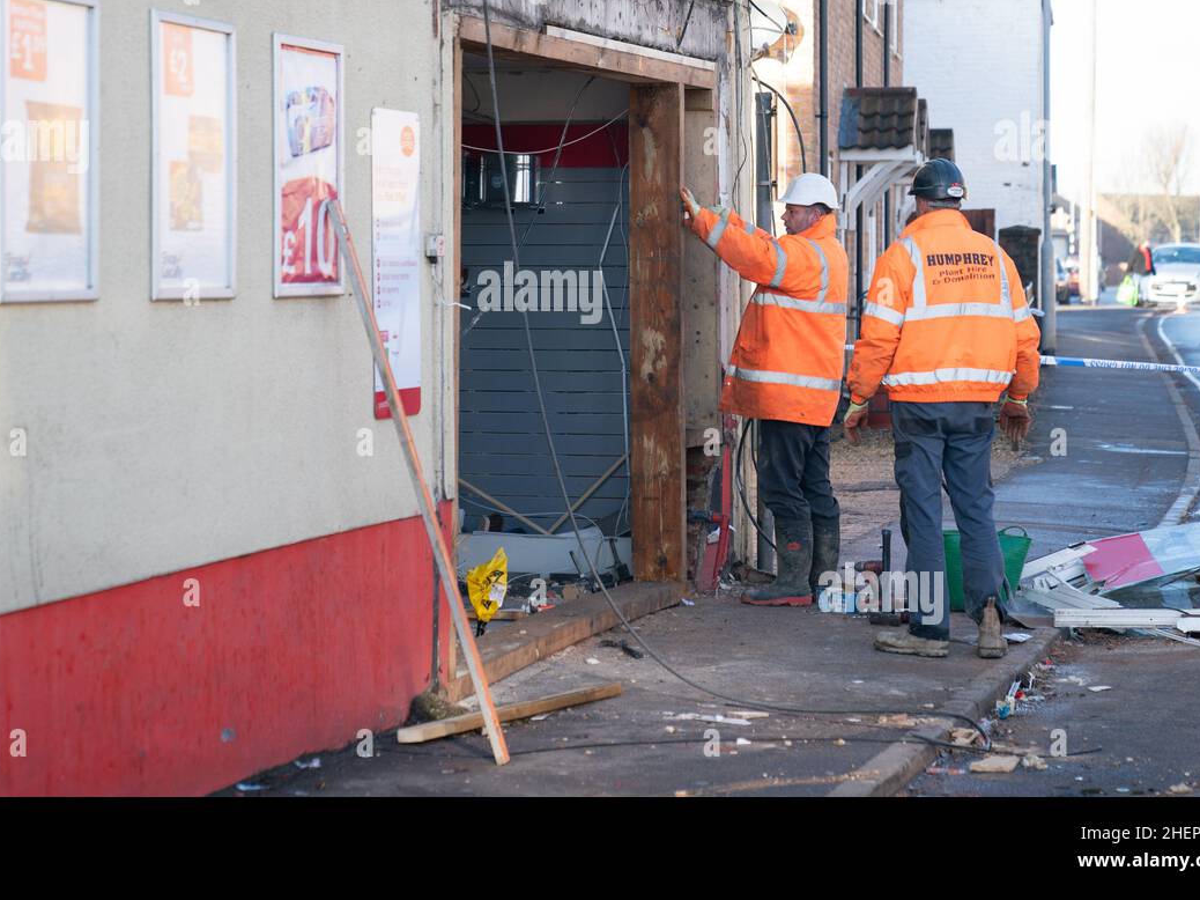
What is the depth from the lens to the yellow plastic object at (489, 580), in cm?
770.3
